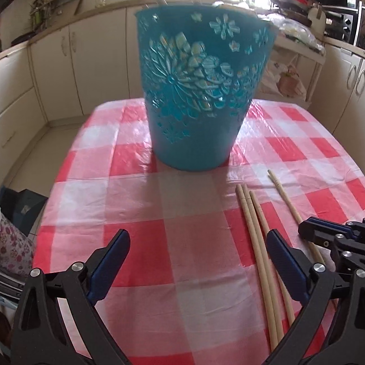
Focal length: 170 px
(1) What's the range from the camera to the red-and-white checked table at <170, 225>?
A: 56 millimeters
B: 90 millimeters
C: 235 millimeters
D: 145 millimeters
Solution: D: 145 millimeters
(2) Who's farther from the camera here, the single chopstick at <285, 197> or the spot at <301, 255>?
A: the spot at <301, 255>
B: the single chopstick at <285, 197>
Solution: B: the single chopstick at <285, 197>
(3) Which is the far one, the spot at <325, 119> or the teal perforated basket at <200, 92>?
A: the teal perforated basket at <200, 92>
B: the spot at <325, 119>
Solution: B: the spot at <325, 119>
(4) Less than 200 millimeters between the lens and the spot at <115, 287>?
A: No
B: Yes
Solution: B: Yes
